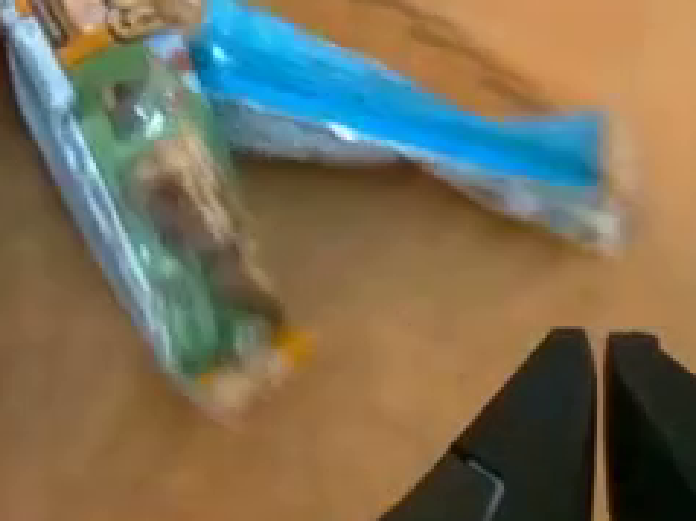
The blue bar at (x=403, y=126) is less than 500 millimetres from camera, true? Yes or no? Yes.
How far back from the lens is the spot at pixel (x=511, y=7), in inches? It's about 11.1 inches away.
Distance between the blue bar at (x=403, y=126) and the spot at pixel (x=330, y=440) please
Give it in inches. 3.1 inches
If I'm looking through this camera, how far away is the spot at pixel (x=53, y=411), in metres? The camera is 0.221 metres from the spot at pixel (x=53, y=411).
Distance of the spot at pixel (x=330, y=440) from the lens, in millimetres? I'd say 238 millimetres.
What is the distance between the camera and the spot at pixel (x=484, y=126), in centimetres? Roughly 23.7 centimetres.
